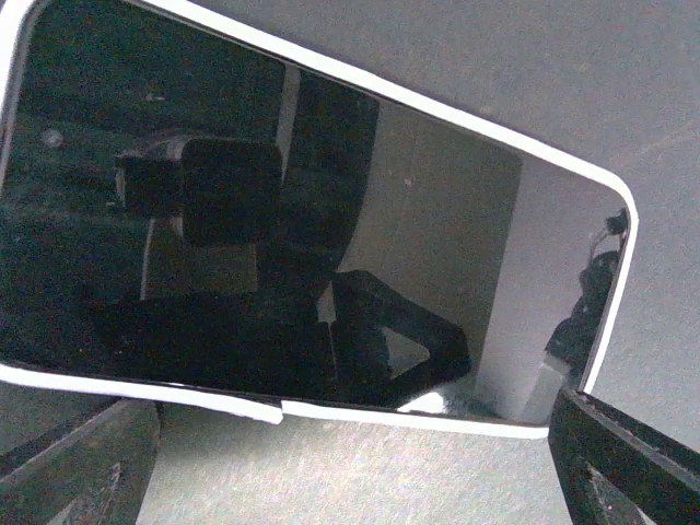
The image puts the spot at (x=588, y=323) at a depth of 12.2 cm.
The depth of the spot at (x=389, y=364) is 10.5 cm.
For the spot at (x=429, y=49) versus the spot at (x=213, y=32), the deeper object is the spot at (x=429, y=49).
